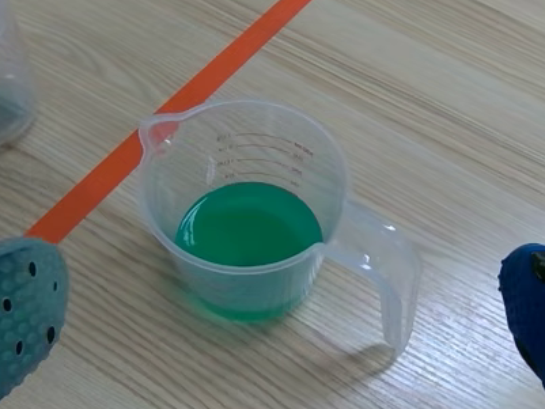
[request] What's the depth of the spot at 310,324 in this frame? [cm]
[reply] Approximately 28.6 cm.
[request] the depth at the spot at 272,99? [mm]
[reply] It's roughly 375 mm from the lens.
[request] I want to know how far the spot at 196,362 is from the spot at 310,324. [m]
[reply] roughly 0.063 m
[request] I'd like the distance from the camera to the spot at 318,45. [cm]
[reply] 40.5 cm.
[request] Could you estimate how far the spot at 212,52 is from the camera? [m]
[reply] Somewhere near 0.399 m.
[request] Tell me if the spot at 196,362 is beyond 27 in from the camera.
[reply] no
